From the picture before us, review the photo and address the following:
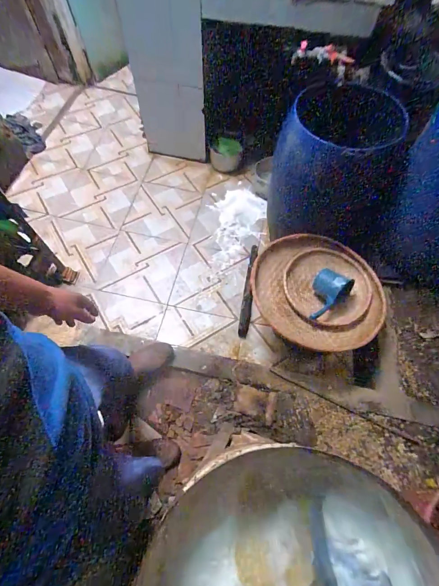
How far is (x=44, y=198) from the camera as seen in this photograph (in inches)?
76.27

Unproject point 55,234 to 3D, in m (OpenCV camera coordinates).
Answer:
(-0.943, -0.332, 1.770)

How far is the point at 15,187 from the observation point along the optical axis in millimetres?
1889

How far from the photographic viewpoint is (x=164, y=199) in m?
1.975

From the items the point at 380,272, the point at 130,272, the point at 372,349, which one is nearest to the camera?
the point at 372,349

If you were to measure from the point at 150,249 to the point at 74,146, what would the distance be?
952mm

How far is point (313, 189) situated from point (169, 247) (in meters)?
0.894

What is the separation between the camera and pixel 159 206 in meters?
1.963

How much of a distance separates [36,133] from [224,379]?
6.581 feet

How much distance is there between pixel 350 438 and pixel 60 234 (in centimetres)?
175.5

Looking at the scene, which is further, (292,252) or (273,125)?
(273,125)

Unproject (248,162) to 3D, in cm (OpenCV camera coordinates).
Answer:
(18.6, -84.3, 199.9)

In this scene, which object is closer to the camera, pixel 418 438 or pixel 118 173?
pixel 418 438

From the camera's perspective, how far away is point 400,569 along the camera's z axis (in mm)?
630

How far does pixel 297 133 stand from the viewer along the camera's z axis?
1.588 metres

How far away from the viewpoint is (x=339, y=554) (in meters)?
0.691

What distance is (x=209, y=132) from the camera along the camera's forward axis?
2.022 m

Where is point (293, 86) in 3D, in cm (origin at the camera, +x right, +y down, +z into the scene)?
(36.8, -103.3, 154.2)

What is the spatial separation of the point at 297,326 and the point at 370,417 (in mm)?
459

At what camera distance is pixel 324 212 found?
1806 mm

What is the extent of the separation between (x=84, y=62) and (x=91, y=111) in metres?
0.335

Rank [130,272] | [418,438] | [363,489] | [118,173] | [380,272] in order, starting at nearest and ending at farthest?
[363,489], [418,438], [380,272], [130,272], [118,173]

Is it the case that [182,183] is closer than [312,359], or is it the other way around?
[312,359]
